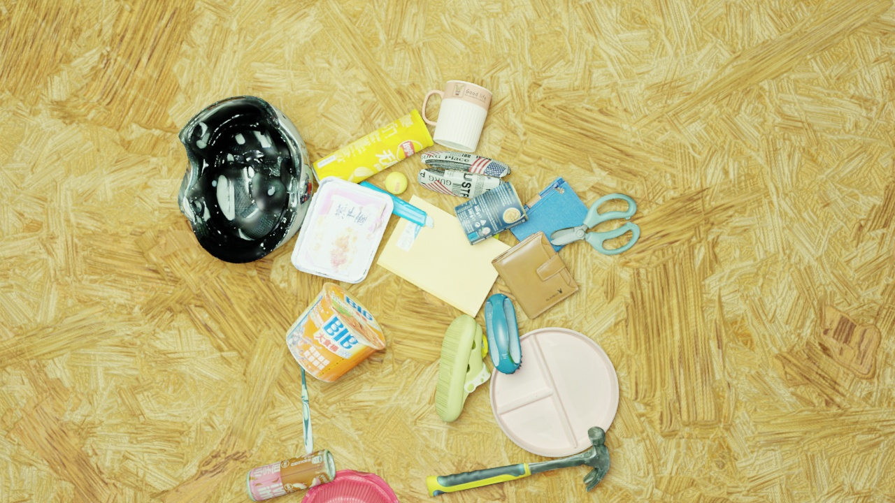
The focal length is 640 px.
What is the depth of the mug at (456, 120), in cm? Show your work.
Edges: (463, 81), (443, 146)
True size across the line of sight ≈ 12.1 cm
Size in pixels = sqrt((463 - 443)^2 + (146 - 81)^2) = 68 px
Distance from the camera = focal length * true size / size in pixels = 640 * 12.1 / 68 = 113.9 cm
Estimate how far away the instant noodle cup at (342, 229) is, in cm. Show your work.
Edges: (358, 184), (323, 277)
True size across the line of sight ≈ 17.3 cm
Size in pixels = sqrt((358 - 323)^2 + (277 - 184)^2) = 99 px
Distance from the camera = focal length * true size / size in pixels = 640 * 17.3 / 99 = 111.8 cm
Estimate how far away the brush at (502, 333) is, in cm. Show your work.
Edges: (496, 293), (508, 374)
True size across the line of sight ≈ 14.2 cm
Size in pixels = sqrt((508 - 496)^2 + (374 - 293)^2) = 82 px
Distance from the camera = focal length * true size / size in pixels = 640 * 14.2 / 82 = 110.8 cm
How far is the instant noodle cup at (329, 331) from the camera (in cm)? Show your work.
Edges: (362, 305), (307, 373)
True size across the line of sight ≈ 15.0 cm
Size in pixels = sqrt((362 - 307)^2 + (373 - 305)^2) = 87 px
Distance from the camera = focal length * true size / size in pixels = 640 * 15.0 / 87 = 110.3 cm
